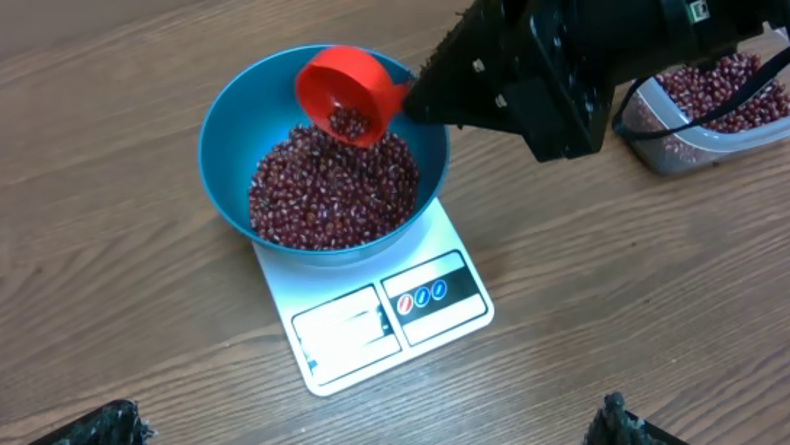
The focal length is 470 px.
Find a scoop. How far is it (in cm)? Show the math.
Position in the image: (344, 80)
Edge pixels: (308, 63), (389, 124)
Apparent span = √((389 − 308)² + (124 − 63)²) = 101 px
True span ≈ 6.0 cm
Depth = focal length × true span ÷ apparent span = 470 × 6.0 ÷ 101 = 27.9 cm
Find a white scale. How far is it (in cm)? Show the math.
Position in the image: (376, 310)
Edge pixels: (283, 323), (466, 254)
Apparent span = √((466 − 283)² + (323 − 254)²) = 196 px
True span ≈ 15.0 cm
Depth = focal length × true span ÷ apparent span = 470 × 15.0 ÷ 196 = 36.0 cm
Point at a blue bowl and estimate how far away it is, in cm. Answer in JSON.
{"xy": [252, 116], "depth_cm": 35.6}
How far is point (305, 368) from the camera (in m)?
0.34
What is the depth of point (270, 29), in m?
0.49
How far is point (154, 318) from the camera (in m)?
0.37
